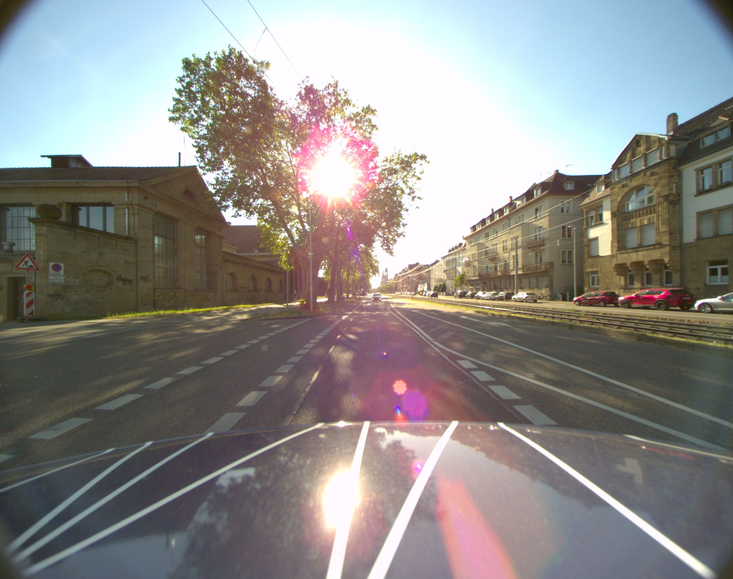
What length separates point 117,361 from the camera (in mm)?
6028

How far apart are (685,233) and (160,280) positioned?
135 ft

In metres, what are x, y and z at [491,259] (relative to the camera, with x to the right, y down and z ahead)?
(26.06, -6.35, 54.37)

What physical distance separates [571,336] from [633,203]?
28112mm

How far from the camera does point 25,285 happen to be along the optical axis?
12035 millimetres

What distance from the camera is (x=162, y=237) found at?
60.2ft

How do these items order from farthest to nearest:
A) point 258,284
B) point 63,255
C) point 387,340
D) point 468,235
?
point 468,235 → point 258,284 → point 63,255 → point 387,340

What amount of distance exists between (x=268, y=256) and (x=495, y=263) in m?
44.8

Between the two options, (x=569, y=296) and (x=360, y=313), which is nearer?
(x=360, y=313)

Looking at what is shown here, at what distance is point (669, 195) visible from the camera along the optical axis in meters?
22.0

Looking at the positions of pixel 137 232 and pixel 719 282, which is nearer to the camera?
pixel 137 232

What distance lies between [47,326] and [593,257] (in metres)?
44.7

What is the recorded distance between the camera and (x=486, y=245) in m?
57.8

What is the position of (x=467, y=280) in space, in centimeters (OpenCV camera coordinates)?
(2954, -252, 7563)

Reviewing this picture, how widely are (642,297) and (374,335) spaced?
80.4ft

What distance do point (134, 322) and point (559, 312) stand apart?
25.5 meters

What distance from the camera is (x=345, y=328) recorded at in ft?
37.6

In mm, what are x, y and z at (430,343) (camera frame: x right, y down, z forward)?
(1905, 1605, 7643)

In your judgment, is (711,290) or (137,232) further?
(711,290)

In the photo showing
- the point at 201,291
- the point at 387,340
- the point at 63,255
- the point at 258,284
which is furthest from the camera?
the point at 258,284

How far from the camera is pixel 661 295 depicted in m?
19.5

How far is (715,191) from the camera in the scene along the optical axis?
19701 mm

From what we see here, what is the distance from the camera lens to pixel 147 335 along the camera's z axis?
30.2 ft
